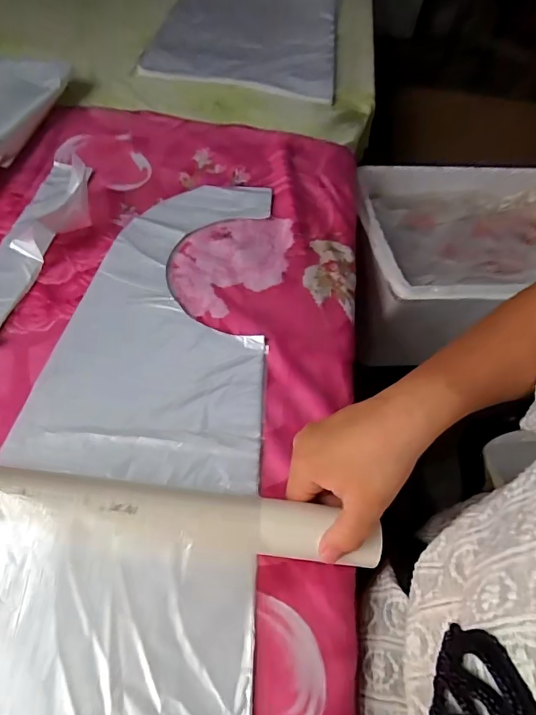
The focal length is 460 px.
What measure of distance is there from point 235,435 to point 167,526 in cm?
10.5

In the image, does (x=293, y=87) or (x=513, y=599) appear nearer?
(x=513, y=599)

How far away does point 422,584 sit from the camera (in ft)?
1.036

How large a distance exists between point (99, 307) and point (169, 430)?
0.153 m

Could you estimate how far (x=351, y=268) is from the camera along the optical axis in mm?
551

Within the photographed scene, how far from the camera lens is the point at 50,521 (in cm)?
28.9

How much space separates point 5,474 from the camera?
30.3 cm

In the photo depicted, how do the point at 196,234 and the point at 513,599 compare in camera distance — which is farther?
the point at 196,234

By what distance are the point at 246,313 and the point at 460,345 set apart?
0.197 meters

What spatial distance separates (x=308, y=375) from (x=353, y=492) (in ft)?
0.511

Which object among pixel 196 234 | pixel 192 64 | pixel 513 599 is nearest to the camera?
pixel 513 599

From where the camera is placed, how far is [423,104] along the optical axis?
1.220 meters

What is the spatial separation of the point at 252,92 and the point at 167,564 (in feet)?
2.222

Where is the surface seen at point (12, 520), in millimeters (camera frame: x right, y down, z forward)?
(-176, 113, 287)

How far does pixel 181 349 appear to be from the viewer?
0.438 meters

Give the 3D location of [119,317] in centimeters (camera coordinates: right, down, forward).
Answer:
(-14.9, -3.7, 44.4)

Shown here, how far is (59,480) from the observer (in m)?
0.303

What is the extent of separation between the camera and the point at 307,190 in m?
0.613

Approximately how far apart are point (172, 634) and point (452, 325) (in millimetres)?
503

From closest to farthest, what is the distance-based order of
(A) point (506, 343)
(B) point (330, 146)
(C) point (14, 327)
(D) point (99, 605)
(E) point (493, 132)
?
(D) point (99, 605) < (A) point (506, 343) < (C) point (14, 327) < (B) point (330, 146) < (E) point (493, 132)

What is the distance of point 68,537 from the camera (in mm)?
290

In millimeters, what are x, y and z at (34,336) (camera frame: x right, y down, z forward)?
(-227, -19, 421)
